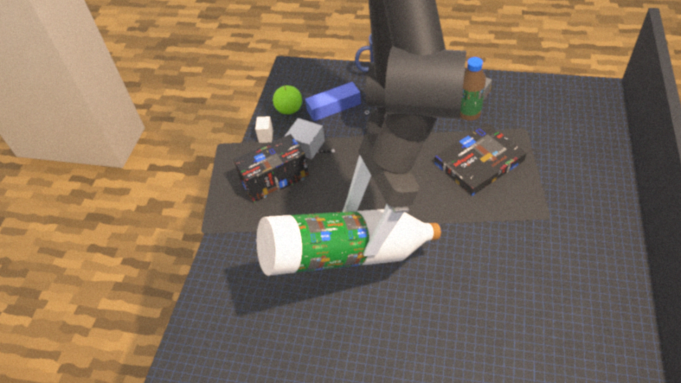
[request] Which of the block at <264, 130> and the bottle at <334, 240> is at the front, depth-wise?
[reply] bottle
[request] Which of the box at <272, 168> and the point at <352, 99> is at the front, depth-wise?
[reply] box at <272, 168>
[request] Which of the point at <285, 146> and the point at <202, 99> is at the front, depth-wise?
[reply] point at <285, 146>
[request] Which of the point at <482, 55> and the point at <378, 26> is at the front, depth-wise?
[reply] point at <378, 26>
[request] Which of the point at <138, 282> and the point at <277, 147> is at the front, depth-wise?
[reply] point at <277, 147>
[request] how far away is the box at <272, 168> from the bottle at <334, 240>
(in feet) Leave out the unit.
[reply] 1.0
